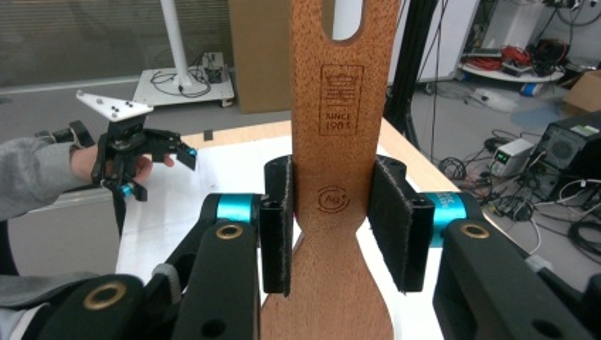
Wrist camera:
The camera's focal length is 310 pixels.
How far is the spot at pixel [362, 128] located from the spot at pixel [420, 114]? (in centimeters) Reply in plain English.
Straight-line distance, the spot at pixel [362, 128] to the spot at pixel [420, 114]: 232.9 cm.

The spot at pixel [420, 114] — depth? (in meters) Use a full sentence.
From the viewpoint of this photo, the spot at pixel [420, 114] is 2.222 m away.

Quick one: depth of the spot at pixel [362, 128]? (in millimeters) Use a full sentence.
The spot at pixel [362, 128] appears at a camera distance of 92 mm.

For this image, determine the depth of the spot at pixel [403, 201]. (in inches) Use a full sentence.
The camera is separated from the spot at pixel [403, 201] by 3.1 in.

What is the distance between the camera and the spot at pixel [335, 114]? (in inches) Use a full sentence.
The spot at pixel [335, 114] lies at roughly 3.5 in from the camera.

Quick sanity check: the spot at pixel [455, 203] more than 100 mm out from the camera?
no

